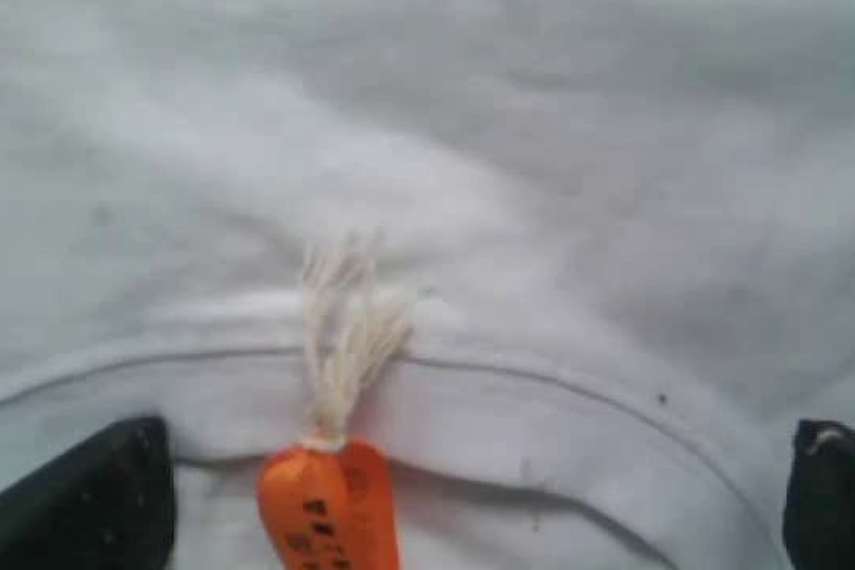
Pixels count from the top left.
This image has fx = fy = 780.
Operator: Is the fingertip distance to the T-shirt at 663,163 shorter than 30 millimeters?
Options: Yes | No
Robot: No
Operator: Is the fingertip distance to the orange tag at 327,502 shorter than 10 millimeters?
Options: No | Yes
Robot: No
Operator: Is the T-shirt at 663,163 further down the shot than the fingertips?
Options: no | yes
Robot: no
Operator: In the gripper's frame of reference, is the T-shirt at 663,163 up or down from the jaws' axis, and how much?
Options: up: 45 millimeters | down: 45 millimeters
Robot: up: 45 millimeters
